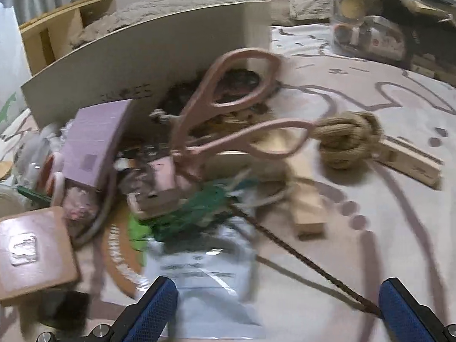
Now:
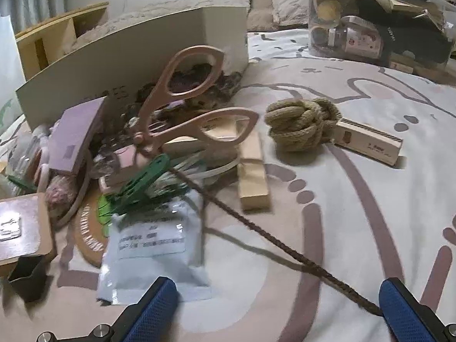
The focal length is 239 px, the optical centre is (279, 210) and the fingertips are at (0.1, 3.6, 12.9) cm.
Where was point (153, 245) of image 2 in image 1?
[199, 277]
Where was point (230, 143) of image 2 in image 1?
[280, 158]
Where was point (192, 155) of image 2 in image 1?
[240, 172]
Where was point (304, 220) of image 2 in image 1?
[362, 250]
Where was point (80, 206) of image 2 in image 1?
[105, 224]
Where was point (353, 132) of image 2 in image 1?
[399, 153]
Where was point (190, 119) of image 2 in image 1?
[238, 132]
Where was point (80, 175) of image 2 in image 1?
[103, 188]
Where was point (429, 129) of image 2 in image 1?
out of view
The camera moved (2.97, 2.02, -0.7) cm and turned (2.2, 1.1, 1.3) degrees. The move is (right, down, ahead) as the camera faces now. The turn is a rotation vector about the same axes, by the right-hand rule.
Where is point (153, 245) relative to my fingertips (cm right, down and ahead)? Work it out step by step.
In image 1: (199, 277)
Lens distortion: too large to triangulate
Depth ≈ 11.5 cm
Right of the camera ≈ -6.8 cm
Down from the camera ≈ 1.9 cm
Offset = (right, down, depth) − fingertips = (-6.8, 1.9, 11.5) − (0.1, 3.6, 12.9) = (-6.9, -1.7, -1.4) cm
Between the fingers? no
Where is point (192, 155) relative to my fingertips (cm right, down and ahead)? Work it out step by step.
In image 1: (240, 172)
Lens distortion: too large to triangulate
Depth ≈ 14.6 cm
Right of the camera ≈ -5.7 cm
Down from the camera ≈ -3.6 cm
Offset = (right, down, depth) − fingertips = (-5.7, -3.6, 14.6) − (0.1, 3.6, 12.9) = (-5.8, -7.2, 1.7) cm
Between the fingers? no
